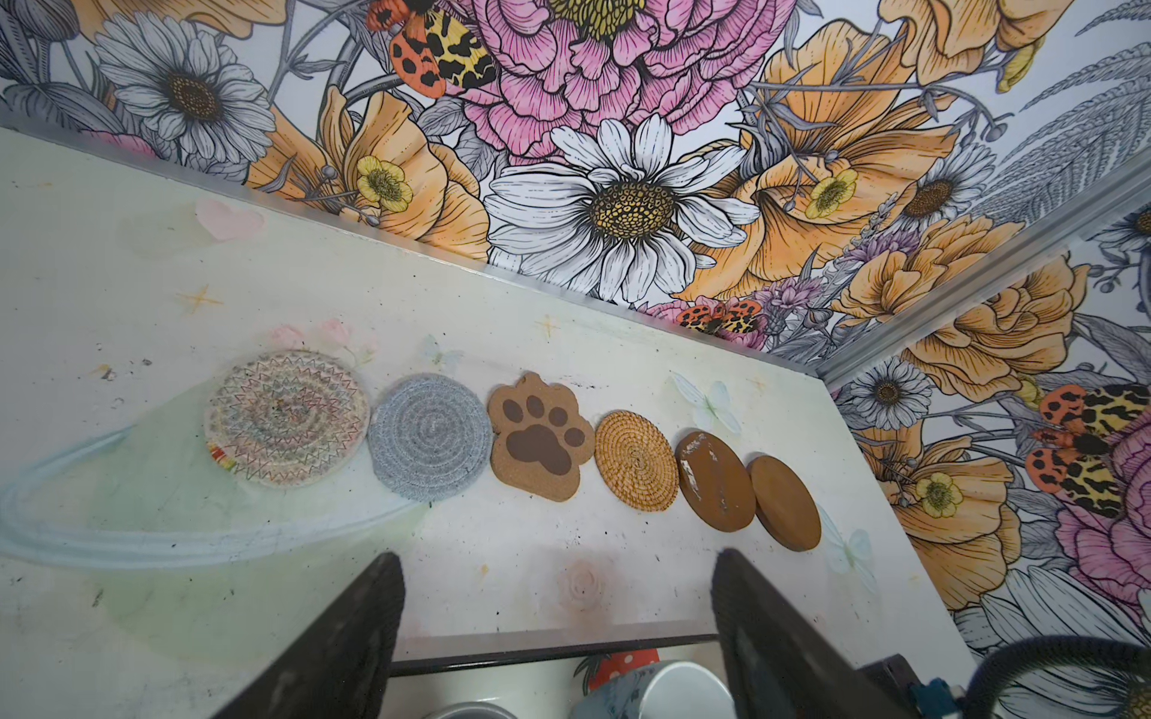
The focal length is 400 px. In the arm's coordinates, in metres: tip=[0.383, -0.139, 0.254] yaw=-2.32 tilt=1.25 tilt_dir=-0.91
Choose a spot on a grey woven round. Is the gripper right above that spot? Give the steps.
Grey woven round: at (429, 432)
Where the gripper would land: (385, 686)
Gap right in the picture ≈ -0.010 m, after correcting for the viewing angle (in raw pixels, the point is right of the landing spot)
Gap up in the picture ≈ 0.162 m
Picture right, in the arm's axes = (cos(yaw), sin(yaw)) = (cos(-2.32), sin(-2.32)) = (-0.681, -0.732)
Picture up, in the arm's axes = (-sin(yaw), cos(yaw)) = (0.732, -0.681)
Move = gap right × picture right + gap up × picture up = -0.010 × (-0.681, -0.732) + 0.162 × (0.732, -0.681) = (0.125, -0.103) m
New position = tip + move = (0.383, -0.139) + (0.125, -0.103) = (0.508, -0.242) m
Length of the move = √(0.125² + (-0.103)²) = 0.162 m
Lined up (within 0.02 m)? 0.162 ≥ 0.02, so no
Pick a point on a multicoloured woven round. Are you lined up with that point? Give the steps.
Multicoloured woven round: at (285, 417)
Where the gripper would land: (385, 686)
Gap right in the picture ≈ -0.115 m
Gap up in the picture ≈ 0.147 m
Picture right, in the arm's axes = (cos(yaw), sin(yaw)) = (cos(-2.32), sin(-2.32)) = (-0.681, -0.732)
Picture up, in the arm's axes = (-sin(yaw), cos(yaw)) = (0.732, -0.681)
Move = gap right × picture right + gap up × picture up = -0.115 × (-0.681, -0.732) + 0.147 × (0.732, -0.681) = (0.186, -0.016) m
New position = tip + move = (0.383, -0.139) + (0.186, -0.016) = (0.569, -0.155) m
Length of the move = √(0.186² + (-0.016)²) = 0.187 m
Lined up (within 0.02 m)? 0.187 ≥ 0.02, so no
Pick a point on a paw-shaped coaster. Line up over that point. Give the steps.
Paw-shaped coaster: at (545, 443)
Where the gripper would land: (385, 686)
Gap right in the picture ≈ 0.100 m
Gap up in the picture ≈ 0.180 m
Picture right, in the arm's axes = (cos(yaw), sin(yaw)) = (cos(-2.32), sin(-2.32)) = (-0.681, -0.732)
Picture up, in the arm's axes = (-sin(yaw), cos(yaw)) = (0.732, -0.681)
Move = gap right × picture right + gap up × picture up = 0.100 × (-0.681, -0.732) + 0.180 × (0.732, -0.681) = (0.064, -0.196) m
New position = tip + move = (0.383, -0.139) + (0.064, -0.196) = (0.447, -0.335) m
Length of the move = √(0.064² + (-0.196)²) = 0.206 m
Lined up to begin with (within 0.02 m)? 0.206 ≥ 0.02, so no
